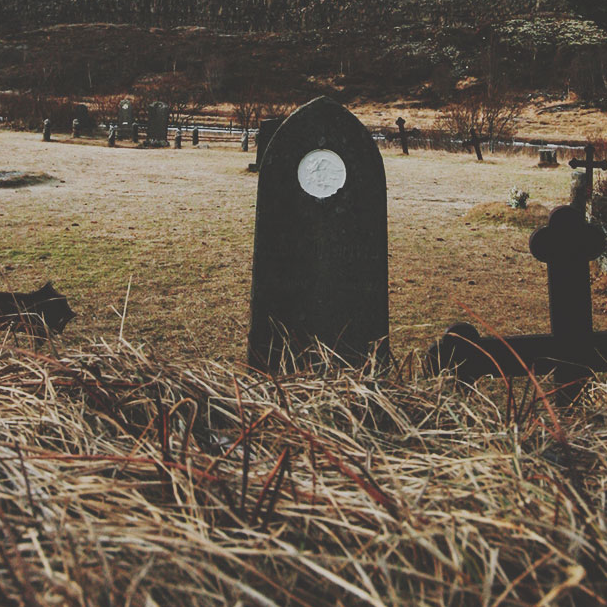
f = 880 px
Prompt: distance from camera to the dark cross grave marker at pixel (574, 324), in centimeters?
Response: 243.4 cm

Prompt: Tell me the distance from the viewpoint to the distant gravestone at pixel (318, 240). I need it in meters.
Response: 2.580 m

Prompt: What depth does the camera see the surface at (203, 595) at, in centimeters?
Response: 135.4 cm

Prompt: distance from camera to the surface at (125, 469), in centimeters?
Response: 153.8 cm

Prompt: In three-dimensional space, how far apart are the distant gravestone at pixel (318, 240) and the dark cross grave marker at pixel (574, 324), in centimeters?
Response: 75.4 cm

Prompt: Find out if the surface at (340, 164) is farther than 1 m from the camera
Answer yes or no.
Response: yes

